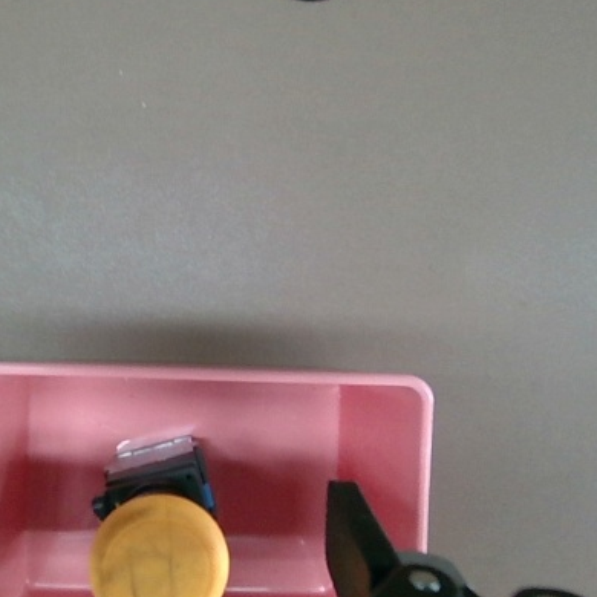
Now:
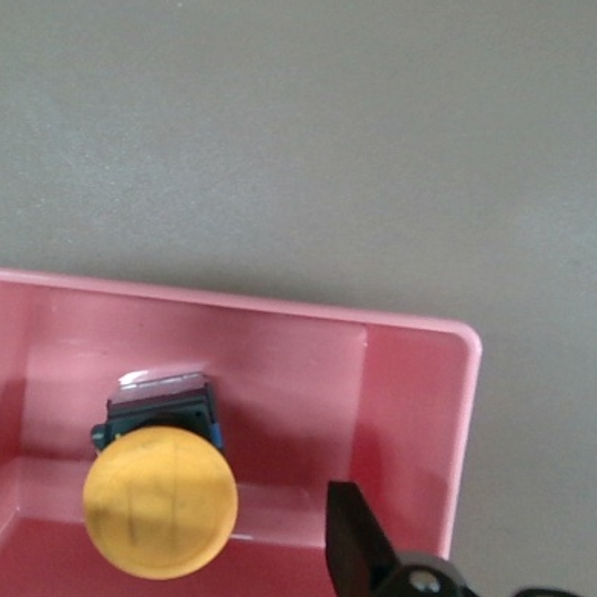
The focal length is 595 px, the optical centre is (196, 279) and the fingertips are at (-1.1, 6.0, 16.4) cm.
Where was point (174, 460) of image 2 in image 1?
[168, 526]
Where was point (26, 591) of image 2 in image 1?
out of view
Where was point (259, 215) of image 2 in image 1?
[231, 285]
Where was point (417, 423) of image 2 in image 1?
[385, 466]
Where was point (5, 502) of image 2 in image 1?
[15, 574]
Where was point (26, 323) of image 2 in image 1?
[27, 407]
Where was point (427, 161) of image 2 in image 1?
[378, 224]
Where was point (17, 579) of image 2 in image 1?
out of view
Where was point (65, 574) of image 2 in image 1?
out of view
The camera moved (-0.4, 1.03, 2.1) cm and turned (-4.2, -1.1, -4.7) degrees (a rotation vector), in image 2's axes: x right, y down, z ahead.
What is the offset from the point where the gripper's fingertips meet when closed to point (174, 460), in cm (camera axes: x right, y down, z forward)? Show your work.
Same point in image 1: (168, 526)
Lens distortion: small, but the shift is too small to rely on once the turn is undone
Depth by eye: about 14.6 cm
Right of the camera = (x - centre x) * depth / focal length = (174 - 196) * 14.6 / 595 = -0.5 cm
Down from the camera = (y - centre y) * depth / focal length = (460 - 279) * 14.6 / 595 = 4.4 cm
Offset = (right, down, depth) - fingertips = (-0.5, 4.4, 14.6) - (-1.1, 6.0, 16.4) = (0.6, -1.6, -1.8) cm
Would the fingertips close on that exact spot? maybe
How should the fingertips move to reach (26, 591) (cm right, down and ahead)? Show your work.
Same point in image 1: out of view, so can't triangulate
Depth by eye: about 18.8 cm
Right of the camera = (x - centre x) * depth / focal length = (26 - 196) * 18.8 / 595 = -5.4 cm
Down from the camera = (y - centre y) * depth / focal length = (591 - 279) * 18.8 / 595 = 9.9 cm
Offset = (right, down, depth) - fingertips = (-5.4, 9.9, 18.8) - (-1.1, 6.0, 16.4) = (-4.3, 3.9, 2.4) cm
Would the fingertips close on that exact spot? no
